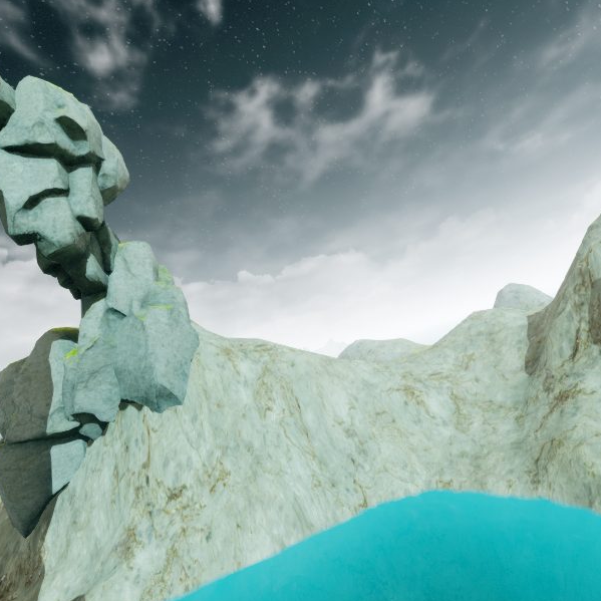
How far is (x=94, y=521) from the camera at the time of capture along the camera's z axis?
56.4ft

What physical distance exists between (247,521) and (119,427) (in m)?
9.49

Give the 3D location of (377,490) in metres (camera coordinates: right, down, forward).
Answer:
(4.03, 9.95, 16.84)

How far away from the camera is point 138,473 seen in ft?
57.3

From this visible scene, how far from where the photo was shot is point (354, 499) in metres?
16.5

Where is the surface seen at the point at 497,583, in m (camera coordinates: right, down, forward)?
(7.85, 11.34, 12.95)

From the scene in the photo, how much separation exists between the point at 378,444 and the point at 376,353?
3546 cm

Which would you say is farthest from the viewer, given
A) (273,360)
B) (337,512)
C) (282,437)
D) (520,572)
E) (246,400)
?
(273,360)

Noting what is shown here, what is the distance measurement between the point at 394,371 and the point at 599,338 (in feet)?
35.4

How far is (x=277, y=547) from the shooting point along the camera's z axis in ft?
48.6

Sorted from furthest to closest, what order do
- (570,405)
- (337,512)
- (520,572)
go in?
(337,512)
(570,405)
(520,572)

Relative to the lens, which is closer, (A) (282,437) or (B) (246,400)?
(A) (282,437)

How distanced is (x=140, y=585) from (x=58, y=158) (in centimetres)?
2168

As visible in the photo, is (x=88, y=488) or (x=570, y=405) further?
(x=88, y=488)

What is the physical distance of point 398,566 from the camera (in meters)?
14.6

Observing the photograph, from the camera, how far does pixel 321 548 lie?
14944 mm

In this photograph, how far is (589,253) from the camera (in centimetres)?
1695

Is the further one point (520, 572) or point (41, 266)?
point (41, 266)

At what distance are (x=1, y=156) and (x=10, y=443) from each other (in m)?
16.2

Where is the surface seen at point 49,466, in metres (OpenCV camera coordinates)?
(-14.99, 9.92, 18.87)

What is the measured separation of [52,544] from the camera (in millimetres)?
17338

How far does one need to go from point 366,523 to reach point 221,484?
7560mm

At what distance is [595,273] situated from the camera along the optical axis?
16.5 m
